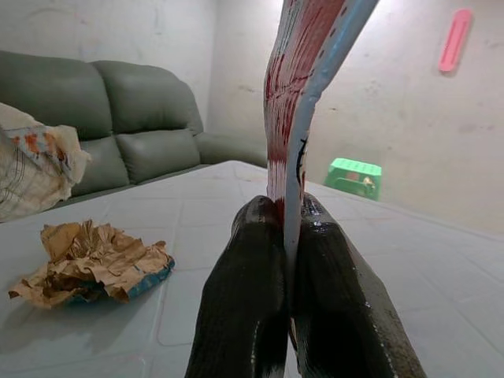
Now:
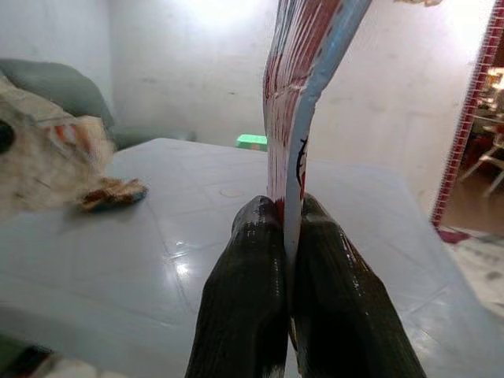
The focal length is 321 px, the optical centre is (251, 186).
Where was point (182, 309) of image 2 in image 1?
out of view
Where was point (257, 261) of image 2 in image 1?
on the gripper
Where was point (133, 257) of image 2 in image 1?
out of view
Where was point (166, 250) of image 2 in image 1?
out of view
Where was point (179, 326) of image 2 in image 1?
out of view
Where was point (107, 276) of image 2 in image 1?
out of view
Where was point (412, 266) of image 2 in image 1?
out of view
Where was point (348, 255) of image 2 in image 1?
on the gripper
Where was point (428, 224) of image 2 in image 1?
out of view
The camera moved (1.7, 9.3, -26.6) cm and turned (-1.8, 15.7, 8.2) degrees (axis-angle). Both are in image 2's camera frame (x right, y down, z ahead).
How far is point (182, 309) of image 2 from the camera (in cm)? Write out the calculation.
Same point in image 1: out of view, so can't triangulate
Depth ≈ 32.1 cm
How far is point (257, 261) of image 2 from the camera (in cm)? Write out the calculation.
Same point in image 1: it moves with the camera, so can't triangulate
Depth ≈ 6.2 cm
